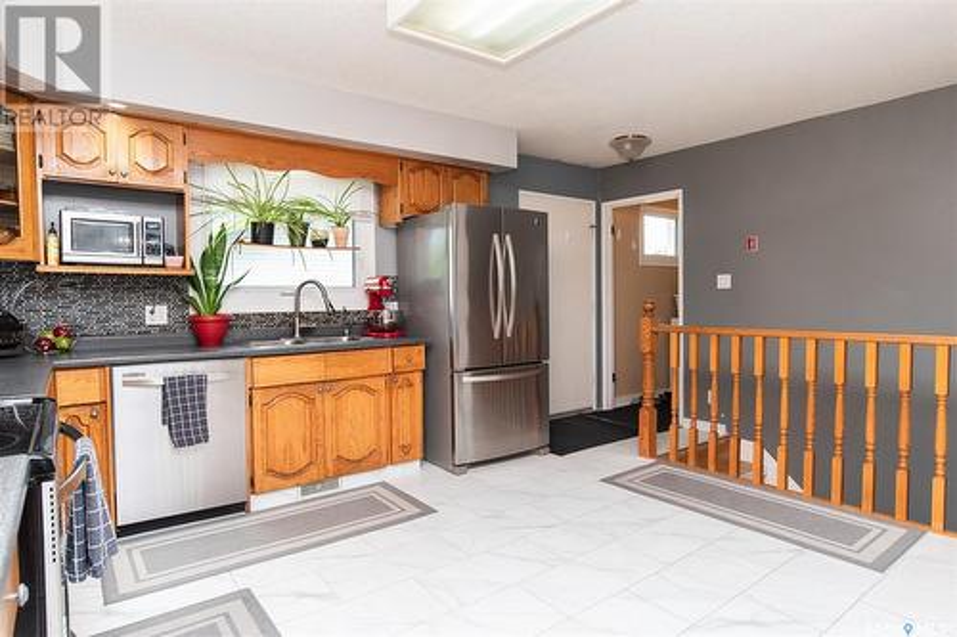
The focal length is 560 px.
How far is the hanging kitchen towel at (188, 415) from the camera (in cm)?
275.6
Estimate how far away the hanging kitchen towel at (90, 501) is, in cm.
141.9
